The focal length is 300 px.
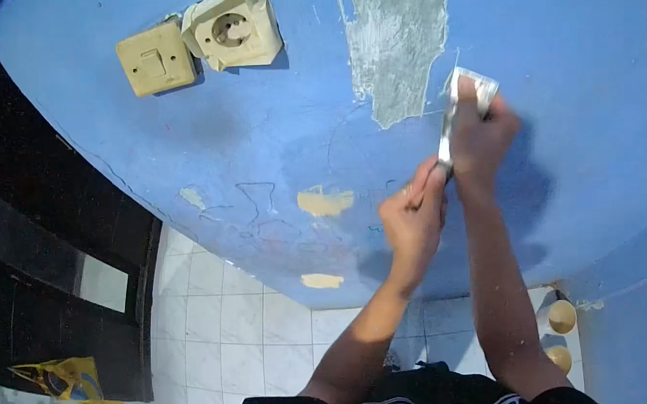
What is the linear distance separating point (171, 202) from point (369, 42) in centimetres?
47.4

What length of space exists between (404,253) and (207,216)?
43.5cm

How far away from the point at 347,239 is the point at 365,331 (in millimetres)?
362

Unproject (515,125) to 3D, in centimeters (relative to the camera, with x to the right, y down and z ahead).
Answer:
(19.2, -8.7, 25.6)

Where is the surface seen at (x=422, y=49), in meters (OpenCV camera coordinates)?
(0.091, -0.160, 0.265)

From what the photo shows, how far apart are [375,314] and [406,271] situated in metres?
0.07

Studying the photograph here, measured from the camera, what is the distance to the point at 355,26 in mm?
248

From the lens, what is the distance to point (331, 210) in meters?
0.58

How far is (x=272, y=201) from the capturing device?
21.51 inches

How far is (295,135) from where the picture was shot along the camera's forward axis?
39.2cm

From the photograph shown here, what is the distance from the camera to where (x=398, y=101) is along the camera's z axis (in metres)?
0.33

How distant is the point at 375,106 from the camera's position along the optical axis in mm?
342

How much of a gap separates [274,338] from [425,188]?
61.94 inches

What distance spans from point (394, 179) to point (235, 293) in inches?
64.64

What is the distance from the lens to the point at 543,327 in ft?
3.68

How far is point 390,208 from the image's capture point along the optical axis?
1.075 feet

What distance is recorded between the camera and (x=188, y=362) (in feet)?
5.59

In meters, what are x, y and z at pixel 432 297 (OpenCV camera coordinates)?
(0.541, 0.480, 1.372)
